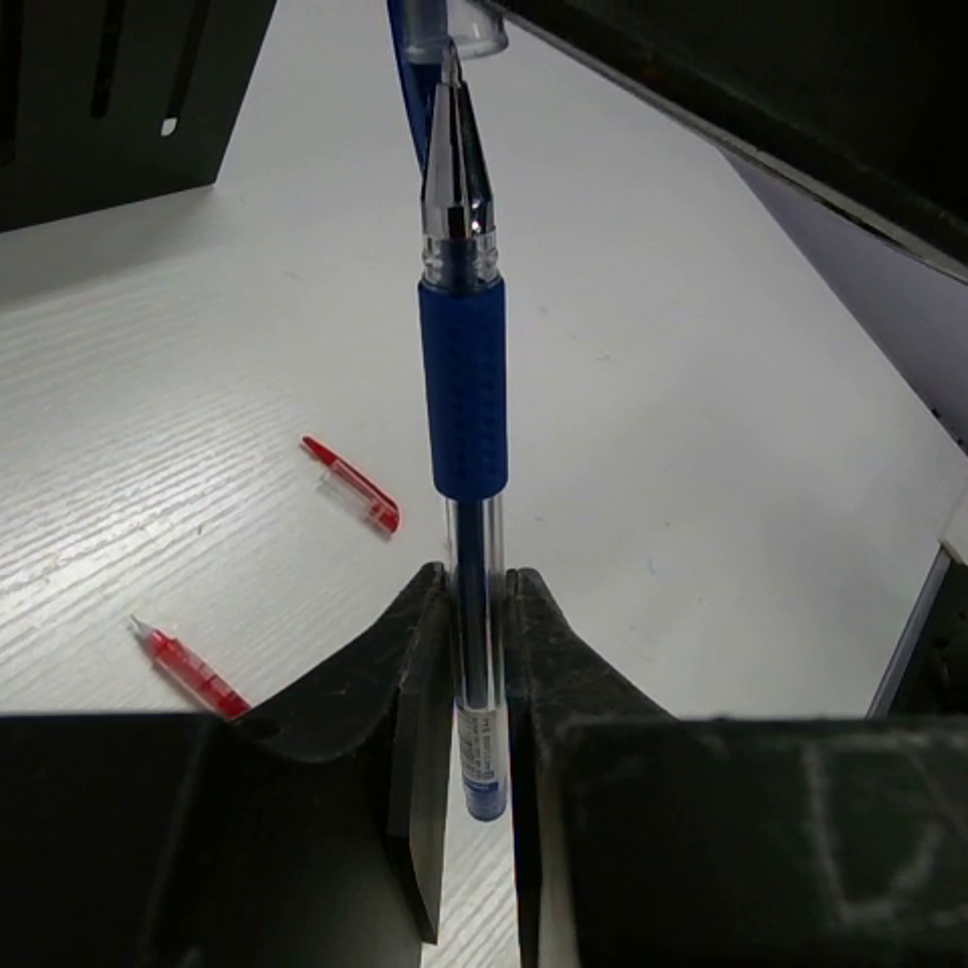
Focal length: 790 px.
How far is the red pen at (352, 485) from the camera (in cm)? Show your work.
Real size ≈ 5.1 cm
Edges: (303, 441), (398, 526)
Apparent size = √((398 - 303)² + (526 - 441)²) = 127 px
Distance = focal length · real size / apparent size = 790 · 5.1 / 127 = 31.7 cm
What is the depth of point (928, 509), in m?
0.558
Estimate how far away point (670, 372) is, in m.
0.466
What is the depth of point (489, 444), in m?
0.104
